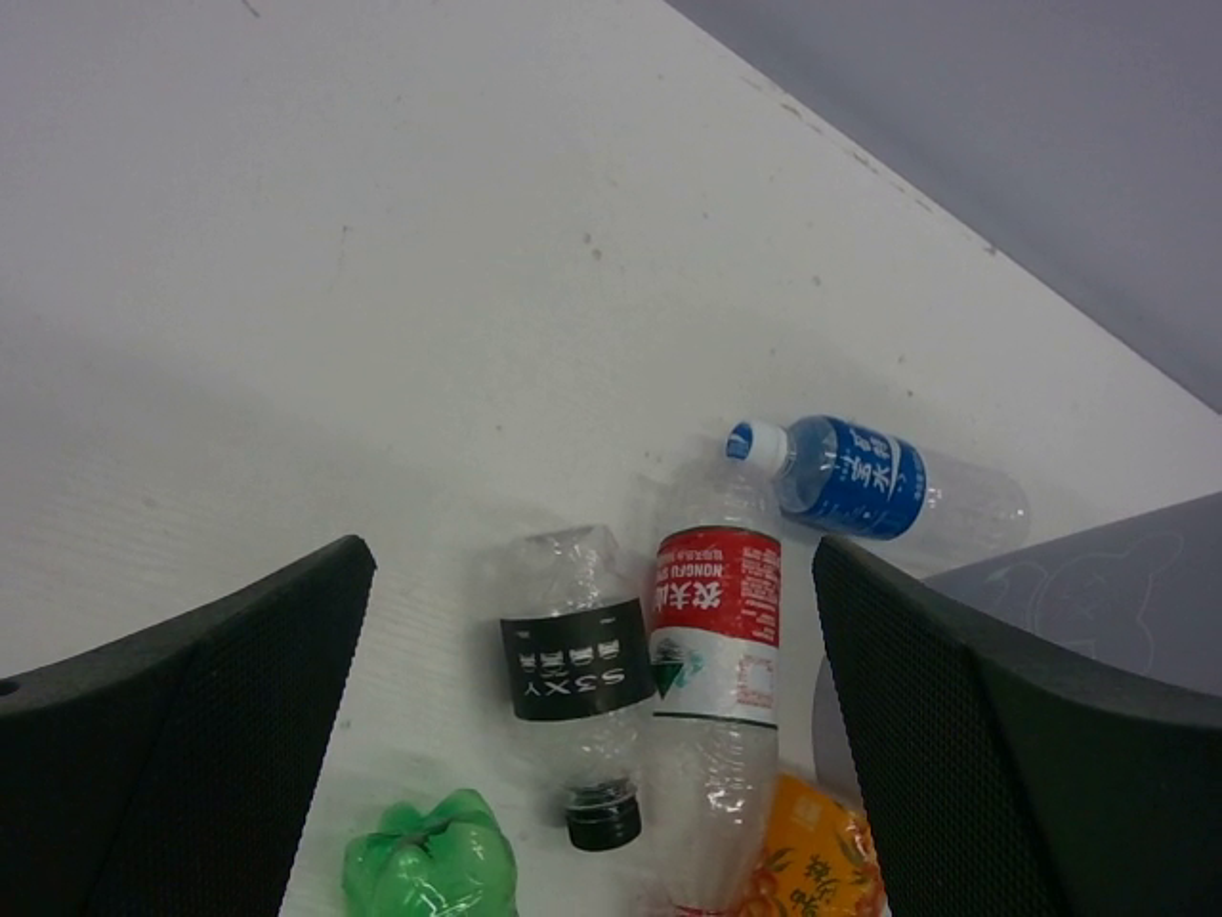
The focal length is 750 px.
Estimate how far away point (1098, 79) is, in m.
0.547
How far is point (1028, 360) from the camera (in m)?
0.639
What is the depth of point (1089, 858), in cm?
6.4
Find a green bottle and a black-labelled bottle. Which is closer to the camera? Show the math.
Green bottle: pixel (443, 860), depth ≈ 25.7 cm
Black-labelled bottle: pixel (575, 639), depth ≈ 30.2 cm
Compare the depths: 25.7 < 30.2
Closer: green bottle
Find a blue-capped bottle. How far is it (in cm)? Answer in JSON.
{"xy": [850, 478], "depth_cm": 40.7}
